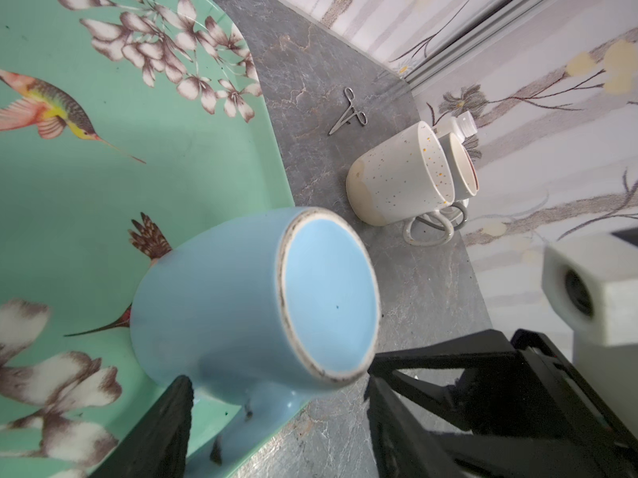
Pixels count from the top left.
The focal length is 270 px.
- what in-plane offset gets the end effector aligned with the green tray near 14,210 in the wrist cam view
- left 11.9 cm; up 4.4 cm
- How far laterally do the gripper fingers have to travel to be aligned with the mug near 400,186?
- right 12.3 cm
- Report the distance the green tray lies ahead of the fingertips along the gripper's heading.
- about 5.2 cm
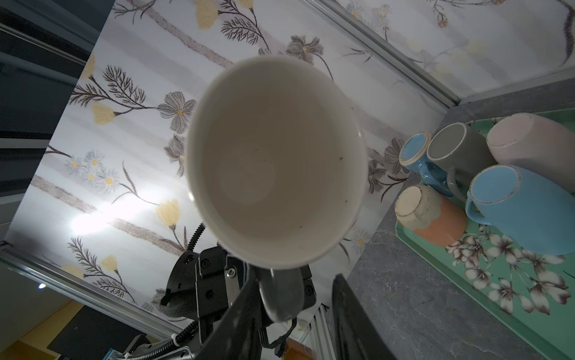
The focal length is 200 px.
- How far laterally do the gripper fingers have to travel to be aligned with the blue cup near 414,159?
- right 25.8 cm
- Report the distance the handle near 452,183 lies ahead of the fingertips along the gripper's heading.
- about 24.2 cm
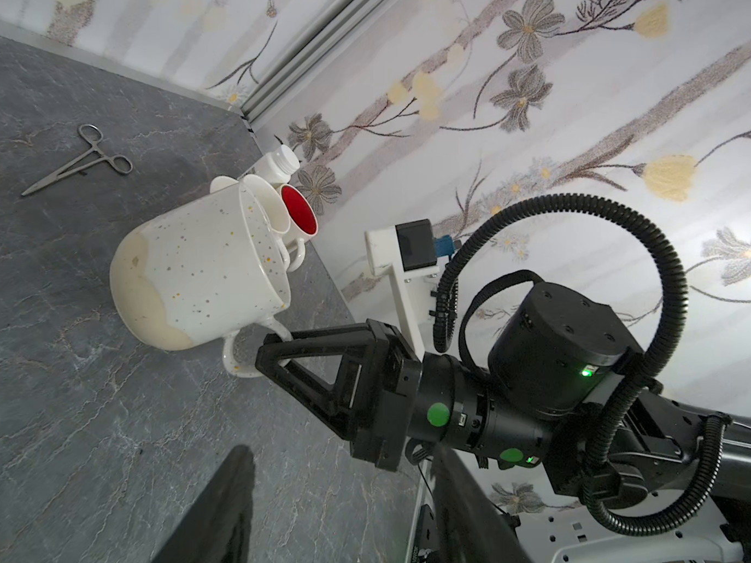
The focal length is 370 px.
- How far laterally do the gripper fingers have to travel to be aligned with the mug near 198,277?
- left 8.1 cm
- Report the distance the mug near 198,277 lies ahead of the fingertips along the gripper's heading.
- about 11.7 cm
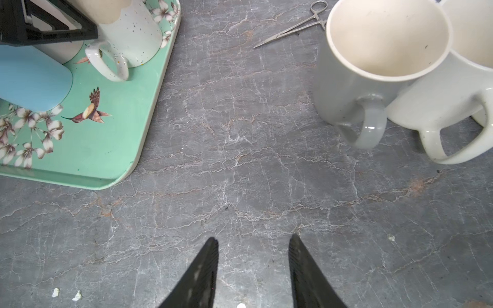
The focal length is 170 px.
- How far laterally do the gripper fingers have to travel to be aligned with the handle near 93,55?
- left 19.7 cm
- Report the distance the handle near 93,55 lies ahead of the fingertips along the gripper's heading.
- about 18.5 cm
